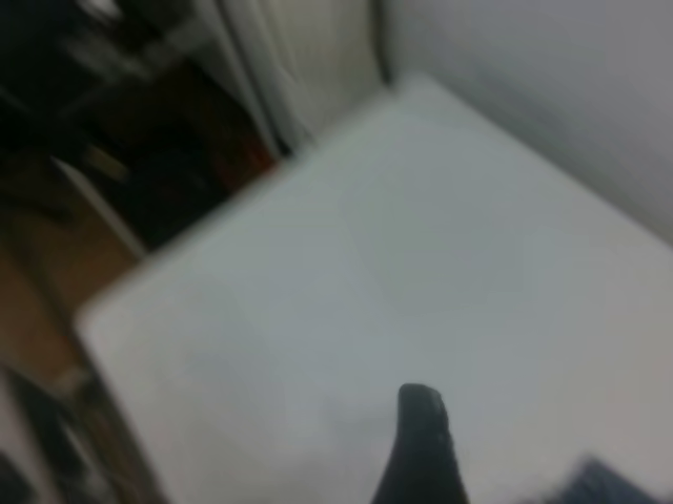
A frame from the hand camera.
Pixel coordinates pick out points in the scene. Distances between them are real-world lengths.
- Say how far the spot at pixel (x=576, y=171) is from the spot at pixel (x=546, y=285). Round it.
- about 0.16 m
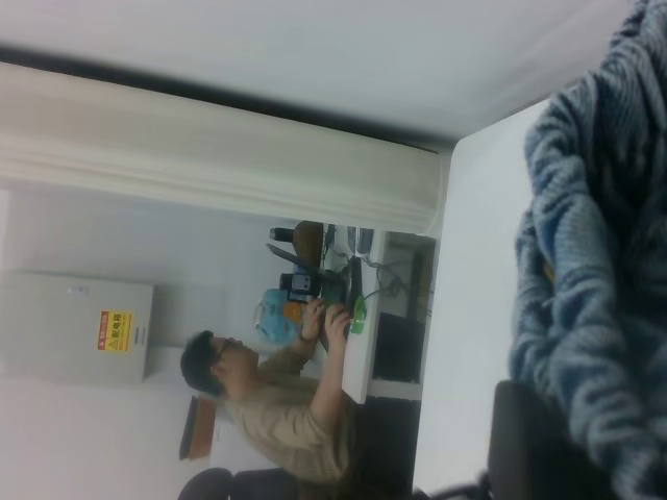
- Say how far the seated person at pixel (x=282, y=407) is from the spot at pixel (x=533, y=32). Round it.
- about 1.56 m
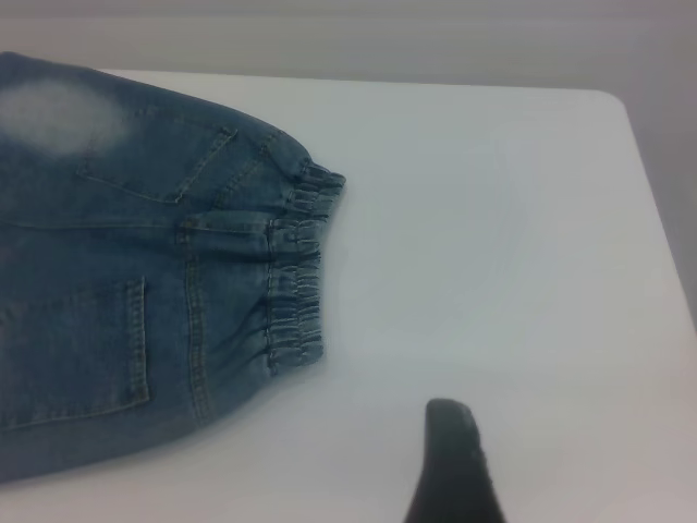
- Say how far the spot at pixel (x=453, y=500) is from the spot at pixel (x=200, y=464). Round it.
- about 0.38 m
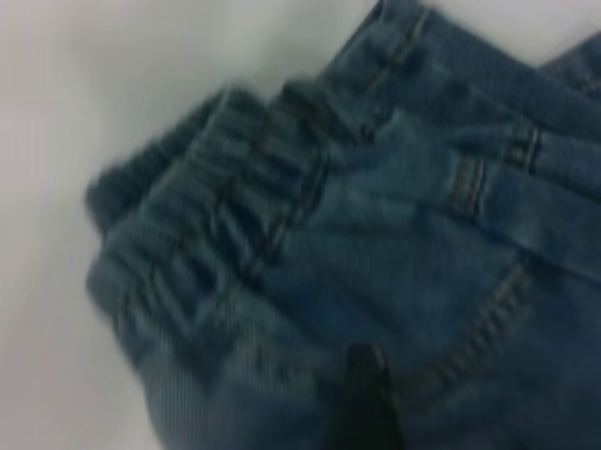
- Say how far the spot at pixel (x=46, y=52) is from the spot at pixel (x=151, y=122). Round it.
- about 0.06 m
